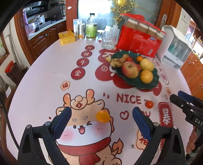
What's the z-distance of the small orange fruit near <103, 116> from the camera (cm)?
Roughly 18.2 centimeters.
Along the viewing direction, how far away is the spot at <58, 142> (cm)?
Roughly 14.7 centimeters.
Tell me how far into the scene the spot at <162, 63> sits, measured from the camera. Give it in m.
Roughly 0.422 meters.
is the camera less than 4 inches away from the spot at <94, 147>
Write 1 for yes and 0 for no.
0
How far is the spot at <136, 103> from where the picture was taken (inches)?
Roughly 9.3 inches.
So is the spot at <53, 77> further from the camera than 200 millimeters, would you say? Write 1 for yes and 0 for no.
1
